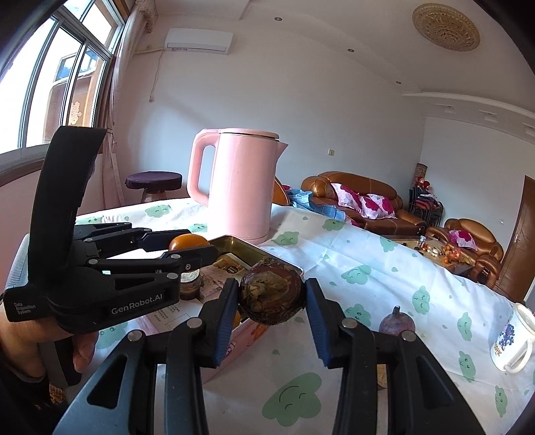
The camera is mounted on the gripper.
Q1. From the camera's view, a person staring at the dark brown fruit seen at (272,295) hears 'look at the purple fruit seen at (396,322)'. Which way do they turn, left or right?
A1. right

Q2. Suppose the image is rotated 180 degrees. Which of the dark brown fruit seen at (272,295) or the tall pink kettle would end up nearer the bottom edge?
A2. the tall pink kettle

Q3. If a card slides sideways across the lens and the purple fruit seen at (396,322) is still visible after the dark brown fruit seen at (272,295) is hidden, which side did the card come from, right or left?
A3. left

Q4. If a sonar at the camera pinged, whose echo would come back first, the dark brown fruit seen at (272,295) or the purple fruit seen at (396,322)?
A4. the dark brown fruit

